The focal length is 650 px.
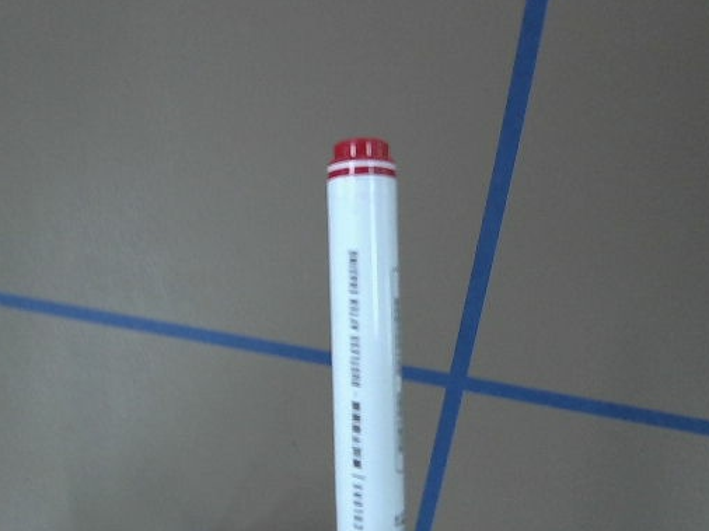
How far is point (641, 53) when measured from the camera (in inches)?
12.64

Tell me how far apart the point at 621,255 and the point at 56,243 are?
0.336 meters

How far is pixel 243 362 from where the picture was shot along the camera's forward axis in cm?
41.2

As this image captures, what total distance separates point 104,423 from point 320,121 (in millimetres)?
261

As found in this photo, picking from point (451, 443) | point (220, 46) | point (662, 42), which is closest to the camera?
point (662, 42)

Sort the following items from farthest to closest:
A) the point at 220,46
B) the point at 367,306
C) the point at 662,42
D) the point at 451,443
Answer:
the point at 451,443
the point at 220,46
the point at 662,42
the point at 367,306

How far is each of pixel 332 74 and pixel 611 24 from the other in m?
0.138

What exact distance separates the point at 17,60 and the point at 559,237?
1.068 ft

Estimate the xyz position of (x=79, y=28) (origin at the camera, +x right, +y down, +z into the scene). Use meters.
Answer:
(-0.155, -0.134, 0.362)

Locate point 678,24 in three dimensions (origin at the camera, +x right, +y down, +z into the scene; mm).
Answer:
(152, -113, 314)

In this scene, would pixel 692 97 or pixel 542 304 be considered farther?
pixel 542 304

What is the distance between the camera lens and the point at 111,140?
380mm

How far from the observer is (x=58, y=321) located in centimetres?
42.6

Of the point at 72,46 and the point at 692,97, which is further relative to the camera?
the point at 72,46

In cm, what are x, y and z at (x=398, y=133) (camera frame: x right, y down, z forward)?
(2.3, -7.1, 35.2)

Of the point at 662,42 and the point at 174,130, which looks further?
the point at 174,130

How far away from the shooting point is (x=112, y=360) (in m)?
0.428

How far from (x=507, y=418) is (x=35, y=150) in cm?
32.9

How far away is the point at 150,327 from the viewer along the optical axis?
0.415 meters

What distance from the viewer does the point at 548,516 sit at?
0.410 metres

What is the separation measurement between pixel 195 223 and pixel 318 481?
0.619 feet

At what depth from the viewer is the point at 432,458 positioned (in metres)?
0.411

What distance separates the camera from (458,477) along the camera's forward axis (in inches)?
16.22
